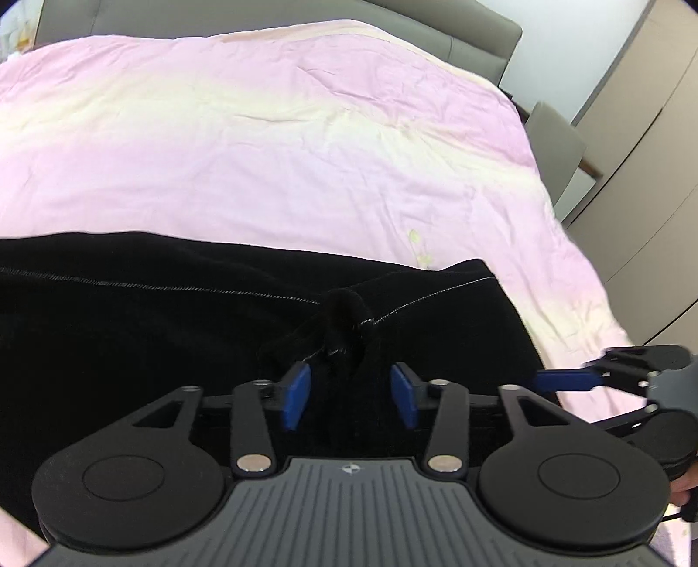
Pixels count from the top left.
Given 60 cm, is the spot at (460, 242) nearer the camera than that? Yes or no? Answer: Yes
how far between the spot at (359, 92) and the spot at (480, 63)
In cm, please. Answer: 72.9 cm
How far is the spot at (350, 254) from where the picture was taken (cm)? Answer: 34.3 cm
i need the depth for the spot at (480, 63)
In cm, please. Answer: 95.9 cm
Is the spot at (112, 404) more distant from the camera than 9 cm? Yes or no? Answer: Yes
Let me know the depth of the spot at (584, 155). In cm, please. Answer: 135.7 cm
